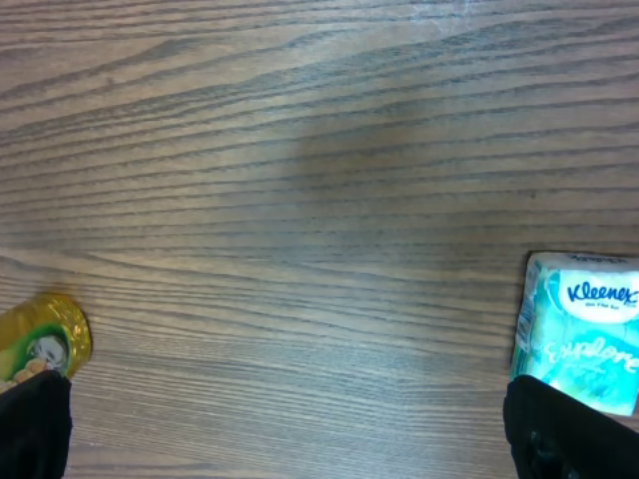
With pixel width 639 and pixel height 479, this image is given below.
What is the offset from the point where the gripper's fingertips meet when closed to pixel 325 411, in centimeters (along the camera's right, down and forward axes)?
(0.8, 7.6, 18.3)

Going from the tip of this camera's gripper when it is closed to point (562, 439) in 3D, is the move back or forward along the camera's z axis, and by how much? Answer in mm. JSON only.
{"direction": "back", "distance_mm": 17}

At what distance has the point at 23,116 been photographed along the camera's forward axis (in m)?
0.239

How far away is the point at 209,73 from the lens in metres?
0.216

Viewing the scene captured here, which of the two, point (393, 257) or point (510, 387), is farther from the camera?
point (393, 257)

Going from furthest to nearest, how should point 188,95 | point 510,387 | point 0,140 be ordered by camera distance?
point 0,140, point 188,95, point 510,387

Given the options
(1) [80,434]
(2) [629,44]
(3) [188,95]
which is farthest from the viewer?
(1) [80,434]

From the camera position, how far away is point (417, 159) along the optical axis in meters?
0.216

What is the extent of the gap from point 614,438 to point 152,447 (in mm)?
324

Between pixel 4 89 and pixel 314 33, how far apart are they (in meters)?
0.180

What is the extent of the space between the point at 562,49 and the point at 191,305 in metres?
0.235

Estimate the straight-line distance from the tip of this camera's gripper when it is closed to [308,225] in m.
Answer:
0.147

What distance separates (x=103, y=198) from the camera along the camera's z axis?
24.9 centimetres

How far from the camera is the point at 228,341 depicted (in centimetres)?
27.1

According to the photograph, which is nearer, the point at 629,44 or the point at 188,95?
the point at 629,44

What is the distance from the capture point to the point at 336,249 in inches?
9.38

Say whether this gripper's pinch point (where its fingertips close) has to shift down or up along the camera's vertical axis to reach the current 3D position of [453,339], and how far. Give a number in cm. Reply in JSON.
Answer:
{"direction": "down", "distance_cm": 2.2}

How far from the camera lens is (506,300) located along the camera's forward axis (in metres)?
0.234

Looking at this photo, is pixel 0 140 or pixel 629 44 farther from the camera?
pixel 0 140

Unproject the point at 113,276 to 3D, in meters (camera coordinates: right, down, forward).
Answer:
(-0.131, 0.023, 0.267)

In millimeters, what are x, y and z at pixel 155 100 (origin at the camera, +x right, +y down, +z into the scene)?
(-88, -74, 225)

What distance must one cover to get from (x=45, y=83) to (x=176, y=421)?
0.233 m

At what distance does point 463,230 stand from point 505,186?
2.9 centimetres

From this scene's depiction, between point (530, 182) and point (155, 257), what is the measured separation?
0.689 ft

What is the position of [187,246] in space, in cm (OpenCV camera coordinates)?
(-7.9, 0.4, 25.2)

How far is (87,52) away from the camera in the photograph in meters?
0.221

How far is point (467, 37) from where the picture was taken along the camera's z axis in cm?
19.5
